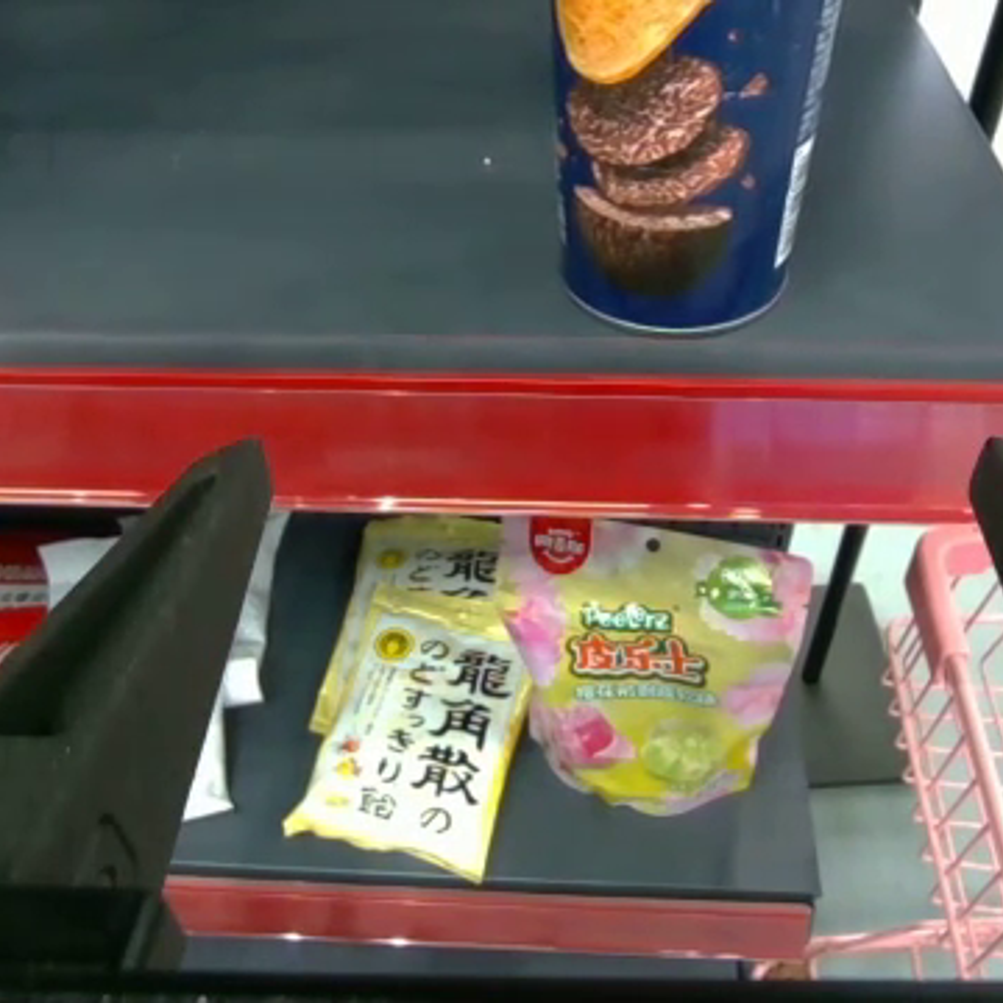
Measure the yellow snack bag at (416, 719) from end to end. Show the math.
True span ≈ 18.0 cm
Edges: (384, 847), (447, 596)
Span in pixels = sqrt((447 - 384)^2 + (847 - 596)^2) = 259 px
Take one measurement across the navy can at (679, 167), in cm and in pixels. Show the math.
True span ≈ 6.4 cm
Edges: (558, 167), (806, 167)
Span in pixels = 806 - 558 = 248 px
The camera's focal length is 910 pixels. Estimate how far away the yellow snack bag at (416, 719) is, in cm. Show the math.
Distance = focal length * true span / span in pixels = 910 * 18.0 / 259 = 63.2 cm
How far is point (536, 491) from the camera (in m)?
0.267
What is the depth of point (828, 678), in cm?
118.0
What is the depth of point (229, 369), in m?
0.257
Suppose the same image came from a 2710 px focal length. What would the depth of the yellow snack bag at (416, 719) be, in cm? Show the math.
Distance = focal length * true span / span in pixels = 2710 * 18.0 / 259 = 188.3 cm
